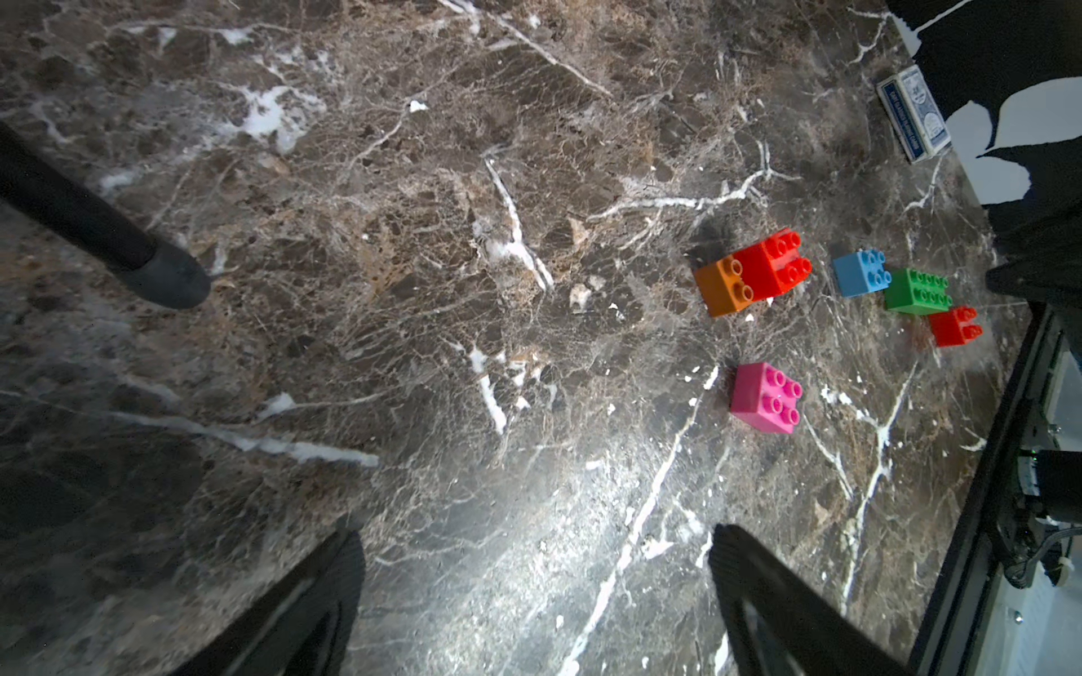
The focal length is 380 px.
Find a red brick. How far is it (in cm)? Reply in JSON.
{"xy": [771, 266], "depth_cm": 22.3}
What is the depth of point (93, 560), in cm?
11.7
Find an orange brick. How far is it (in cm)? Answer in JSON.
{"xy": [723, 288], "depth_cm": 23.5}
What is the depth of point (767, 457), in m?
0.248
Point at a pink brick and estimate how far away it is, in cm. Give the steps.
Location: (764, 397)
Opposite edges: (732, 392), (797, 402)
Span in pixels = sqrt((797 - 732)^2 + (402 - 392)^2) = 66 px
Actual span ≈ 3.9 cm
Distance = focal length * actual span / span in pixels = 380 * 3.9 / 66 = 22.5 cm
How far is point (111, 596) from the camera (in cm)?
11.7
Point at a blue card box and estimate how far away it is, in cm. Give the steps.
Location: (913, 120)
Opposite edges: (896, 74), (932, 156)
Span in pixels = sqrt((932 - 896)^2 + (156 - 74)^2) = 90 px
Actual span ≈ 9.2 cm
Distance = focal length * actual span / span in pixels = 380 * 9.2 / 90 = 38.8 cm
